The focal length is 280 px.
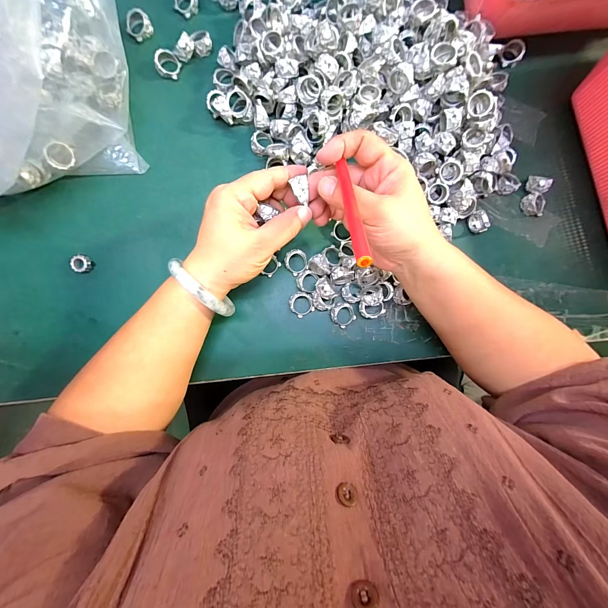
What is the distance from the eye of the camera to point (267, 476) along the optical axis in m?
0.172

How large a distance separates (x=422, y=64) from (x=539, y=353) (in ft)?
0.954

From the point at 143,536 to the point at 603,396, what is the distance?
32.9cm

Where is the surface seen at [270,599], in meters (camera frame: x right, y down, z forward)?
(-0.016, 0.139, 0.133)

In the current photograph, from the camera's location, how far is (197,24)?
321 mm

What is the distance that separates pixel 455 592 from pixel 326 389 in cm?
15.4

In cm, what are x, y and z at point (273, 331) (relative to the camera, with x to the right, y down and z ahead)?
(-3.3, 2.9, 30.1)

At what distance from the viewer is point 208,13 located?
0.321m

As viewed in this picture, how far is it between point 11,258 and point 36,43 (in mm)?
197

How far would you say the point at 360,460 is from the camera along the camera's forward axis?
19.0cm

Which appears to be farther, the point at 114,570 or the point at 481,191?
the point at 481,191

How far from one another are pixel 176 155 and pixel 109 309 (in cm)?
17.7

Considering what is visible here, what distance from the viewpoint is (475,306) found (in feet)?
0.794

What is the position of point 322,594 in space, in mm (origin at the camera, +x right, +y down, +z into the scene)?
(9, 142, 138)

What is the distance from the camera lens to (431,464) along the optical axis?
17.7cm

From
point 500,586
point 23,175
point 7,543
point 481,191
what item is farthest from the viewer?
point 481,191

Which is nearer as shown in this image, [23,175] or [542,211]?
[23,175]

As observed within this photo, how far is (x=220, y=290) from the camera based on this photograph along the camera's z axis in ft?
0.761

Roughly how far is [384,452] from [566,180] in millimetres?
378

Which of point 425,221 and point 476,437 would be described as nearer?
point 476,437

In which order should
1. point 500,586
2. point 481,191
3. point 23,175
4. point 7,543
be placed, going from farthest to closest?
1. point 481,191
2. point 23,175
3. point 7,543
4. point 500,586

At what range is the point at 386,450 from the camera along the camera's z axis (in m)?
0.192

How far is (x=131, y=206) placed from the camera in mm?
300
